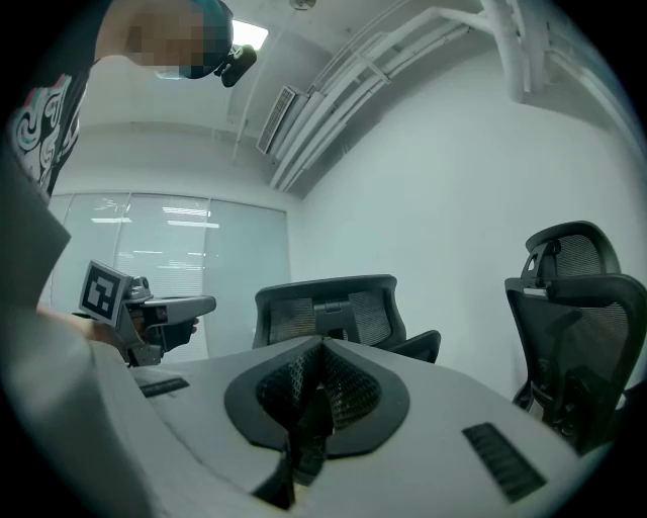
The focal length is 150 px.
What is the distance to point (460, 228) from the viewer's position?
2.473 feet

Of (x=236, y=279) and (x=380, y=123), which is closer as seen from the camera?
(x=380, y=123)

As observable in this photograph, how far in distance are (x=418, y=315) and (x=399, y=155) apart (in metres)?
1.287

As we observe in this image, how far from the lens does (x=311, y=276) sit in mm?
2081

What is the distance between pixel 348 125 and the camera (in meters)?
1.589

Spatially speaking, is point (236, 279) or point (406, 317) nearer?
point (406, 317)

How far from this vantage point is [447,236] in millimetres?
823

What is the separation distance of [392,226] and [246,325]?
180.4 cm

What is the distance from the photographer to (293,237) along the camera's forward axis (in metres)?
2.189

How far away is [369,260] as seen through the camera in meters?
1.334

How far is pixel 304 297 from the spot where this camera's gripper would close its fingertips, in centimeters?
13.9

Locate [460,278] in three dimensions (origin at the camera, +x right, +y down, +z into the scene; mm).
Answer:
(834, 134, 747)

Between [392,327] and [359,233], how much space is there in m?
1.220

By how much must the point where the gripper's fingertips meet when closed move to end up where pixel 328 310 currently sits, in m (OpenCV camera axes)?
(0.013, 0.025, 0.110)

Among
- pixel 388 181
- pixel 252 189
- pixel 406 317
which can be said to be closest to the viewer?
pixel 406 317

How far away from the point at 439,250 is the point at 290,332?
103.2cm

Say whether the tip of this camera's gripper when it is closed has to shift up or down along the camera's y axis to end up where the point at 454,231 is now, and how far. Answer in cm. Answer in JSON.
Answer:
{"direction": "up", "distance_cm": 21.5}

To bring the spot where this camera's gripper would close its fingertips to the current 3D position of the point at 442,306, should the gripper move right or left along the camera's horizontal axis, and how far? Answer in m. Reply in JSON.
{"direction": "right", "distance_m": 0.775}

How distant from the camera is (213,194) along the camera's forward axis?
5.312 ft

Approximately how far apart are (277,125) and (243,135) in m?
0.843

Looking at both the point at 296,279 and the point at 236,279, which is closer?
the point at 236,279

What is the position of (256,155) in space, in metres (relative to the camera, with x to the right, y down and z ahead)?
(-1.095, -1.643, 2.086)

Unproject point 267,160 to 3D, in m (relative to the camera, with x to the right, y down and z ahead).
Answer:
(-0.934, -1.592, 2.191)

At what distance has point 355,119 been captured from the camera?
1486mm

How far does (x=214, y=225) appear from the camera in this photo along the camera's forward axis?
1581 mm

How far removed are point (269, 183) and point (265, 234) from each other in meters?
0.848

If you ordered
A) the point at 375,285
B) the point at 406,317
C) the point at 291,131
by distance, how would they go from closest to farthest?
the point at 375,285 → the point at 406,317 → the point at 291,131
